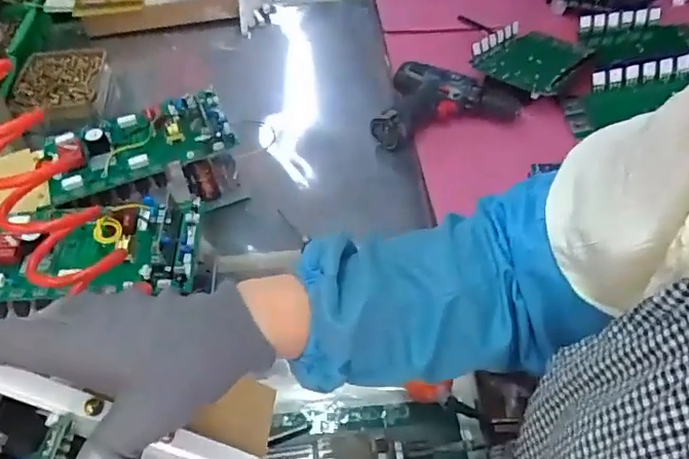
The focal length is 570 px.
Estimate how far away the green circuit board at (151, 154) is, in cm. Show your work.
Endpoints: (48, 182), (230, 124)
True size ≈ 23.5 cm
Size in the image = √((230 - 48)² + (182 - 124)²) = 191 px
Depth = focal length × true size / size in the image = 570 × 23.5 / 191 = 70.1 cm
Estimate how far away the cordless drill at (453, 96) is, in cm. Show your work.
Endpoints: (370, 133), (514, 95)
True size ≈ 21.7 cm
Size in the image = √((514 - 370)² + (133 - 95)²) = 149 px
Depth = focal length × true size / size in the image = 570 × 21.7 / 149 = 83.0 cm
